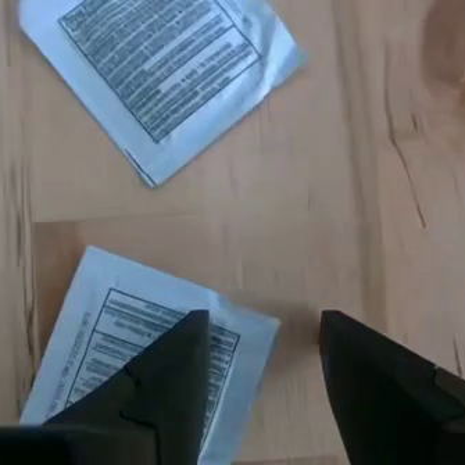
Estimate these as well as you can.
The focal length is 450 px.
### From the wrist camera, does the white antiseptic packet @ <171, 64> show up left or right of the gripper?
left

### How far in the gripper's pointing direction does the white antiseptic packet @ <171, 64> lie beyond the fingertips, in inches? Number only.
1.0

